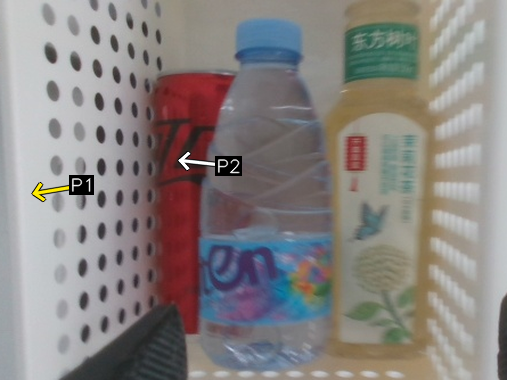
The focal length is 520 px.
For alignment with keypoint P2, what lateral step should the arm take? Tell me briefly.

Probably 8.3 cm to the left.

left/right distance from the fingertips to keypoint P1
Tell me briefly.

11.9 cm to the left, roughly.

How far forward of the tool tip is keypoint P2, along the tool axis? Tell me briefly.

Roughly 16.5 cm.

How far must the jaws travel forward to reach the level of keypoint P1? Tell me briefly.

Close to 9.1 cm.

